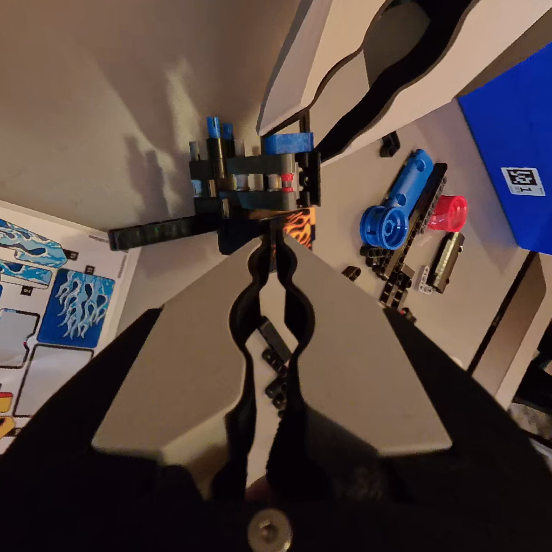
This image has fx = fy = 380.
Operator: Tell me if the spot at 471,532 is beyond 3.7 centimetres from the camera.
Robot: yes
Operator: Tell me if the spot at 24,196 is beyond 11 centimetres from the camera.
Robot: yes
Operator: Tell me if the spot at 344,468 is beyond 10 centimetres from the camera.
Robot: no
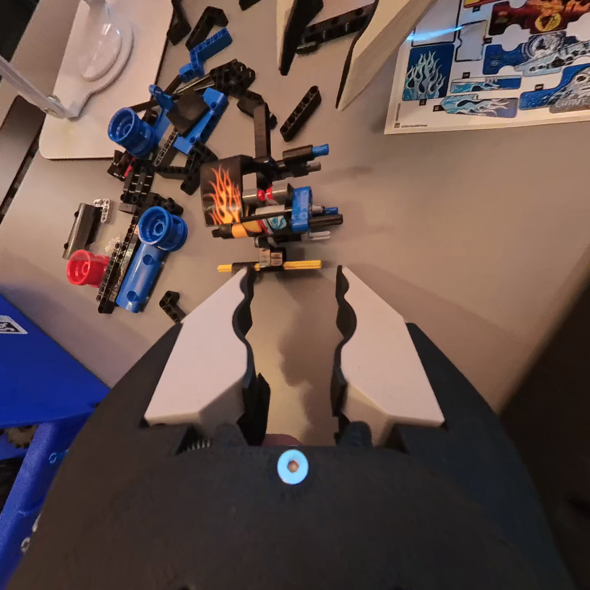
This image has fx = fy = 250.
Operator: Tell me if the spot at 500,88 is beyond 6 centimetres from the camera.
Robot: yes
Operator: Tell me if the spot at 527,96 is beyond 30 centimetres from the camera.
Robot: no
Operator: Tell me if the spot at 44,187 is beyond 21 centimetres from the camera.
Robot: yes
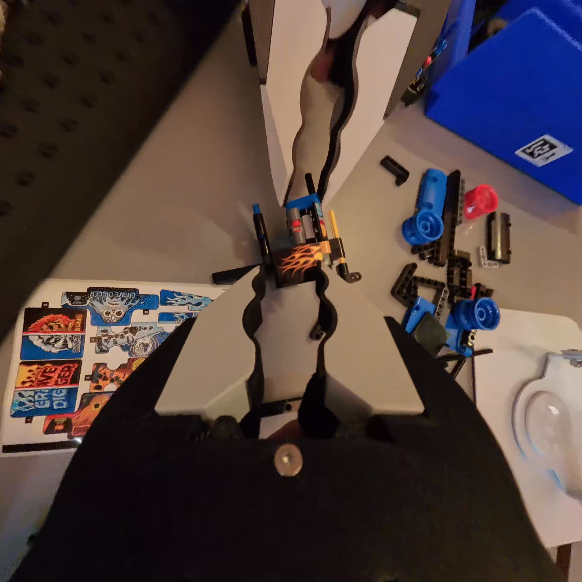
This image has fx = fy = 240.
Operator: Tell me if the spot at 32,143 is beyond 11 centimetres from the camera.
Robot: yes
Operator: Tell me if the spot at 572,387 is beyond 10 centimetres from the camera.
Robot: yes
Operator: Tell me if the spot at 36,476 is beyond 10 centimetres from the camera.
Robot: yes
